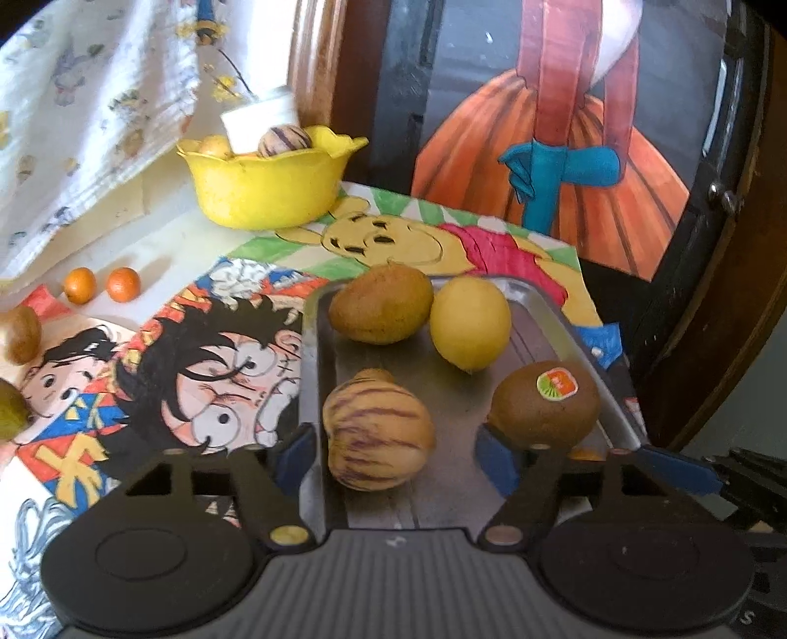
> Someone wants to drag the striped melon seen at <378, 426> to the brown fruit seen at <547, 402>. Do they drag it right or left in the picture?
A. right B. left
A.
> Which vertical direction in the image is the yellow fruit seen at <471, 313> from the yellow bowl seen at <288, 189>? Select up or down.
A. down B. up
A.
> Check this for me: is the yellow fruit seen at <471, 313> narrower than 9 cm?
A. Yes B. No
A.
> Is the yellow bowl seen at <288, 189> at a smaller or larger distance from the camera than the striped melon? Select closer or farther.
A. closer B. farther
B.
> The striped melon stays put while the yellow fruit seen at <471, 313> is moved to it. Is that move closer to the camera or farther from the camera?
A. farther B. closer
B.
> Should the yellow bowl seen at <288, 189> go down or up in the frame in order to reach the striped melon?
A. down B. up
A.
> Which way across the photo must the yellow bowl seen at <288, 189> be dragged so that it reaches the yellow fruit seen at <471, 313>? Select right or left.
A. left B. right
B.
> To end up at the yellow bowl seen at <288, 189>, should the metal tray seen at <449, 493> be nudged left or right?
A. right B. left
B.
